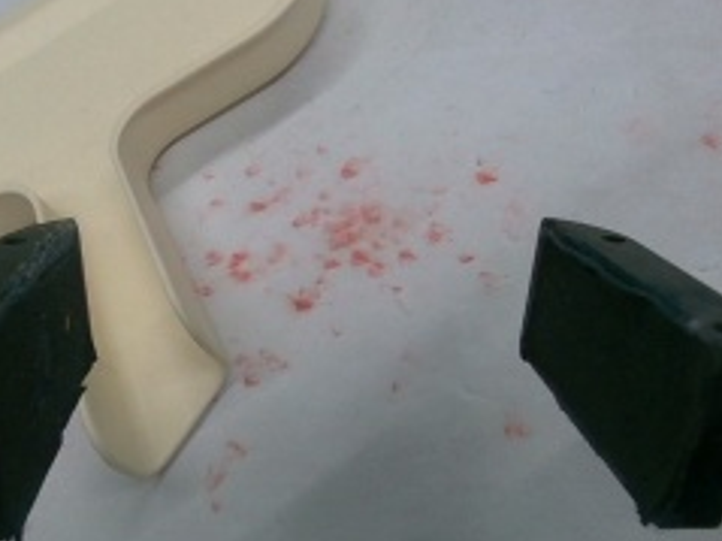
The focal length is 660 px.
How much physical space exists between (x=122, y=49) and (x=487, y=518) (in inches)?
6.81

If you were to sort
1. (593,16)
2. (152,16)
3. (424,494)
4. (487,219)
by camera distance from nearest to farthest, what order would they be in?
(424,494) → (487,219) → (593,16) → (152,16)

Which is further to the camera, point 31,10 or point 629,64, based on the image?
point 31,10

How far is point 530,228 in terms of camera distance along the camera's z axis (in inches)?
5.86

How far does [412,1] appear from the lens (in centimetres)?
18.7

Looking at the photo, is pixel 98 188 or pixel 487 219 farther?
pixel 98 188

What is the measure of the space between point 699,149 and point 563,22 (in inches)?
1.88

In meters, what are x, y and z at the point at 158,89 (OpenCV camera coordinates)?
(-0.052, -0.046, 0.163)

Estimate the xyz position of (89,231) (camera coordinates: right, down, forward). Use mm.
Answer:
(-75, -11, 174)

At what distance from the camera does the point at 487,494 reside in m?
0.125

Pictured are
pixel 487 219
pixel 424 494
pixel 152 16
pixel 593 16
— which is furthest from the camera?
pixel 152 16

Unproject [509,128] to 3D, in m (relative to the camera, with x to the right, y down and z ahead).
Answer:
(0.034, -0.033, 0.162)

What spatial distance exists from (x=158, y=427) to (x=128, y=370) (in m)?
0.018

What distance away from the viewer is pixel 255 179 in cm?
17.0

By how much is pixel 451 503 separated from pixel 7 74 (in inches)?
7.72

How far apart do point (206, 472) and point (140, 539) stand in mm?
20

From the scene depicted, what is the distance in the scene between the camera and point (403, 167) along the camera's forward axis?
0.533 feet

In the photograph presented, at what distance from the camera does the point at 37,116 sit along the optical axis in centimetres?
19.8

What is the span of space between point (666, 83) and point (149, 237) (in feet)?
0.397

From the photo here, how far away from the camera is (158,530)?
133 millimetres

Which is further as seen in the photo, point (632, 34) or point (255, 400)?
point (632, 34)

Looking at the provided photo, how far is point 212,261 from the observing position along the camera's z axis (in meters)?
0.161

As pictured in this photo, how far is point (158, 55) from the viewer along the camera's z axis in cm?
19.9
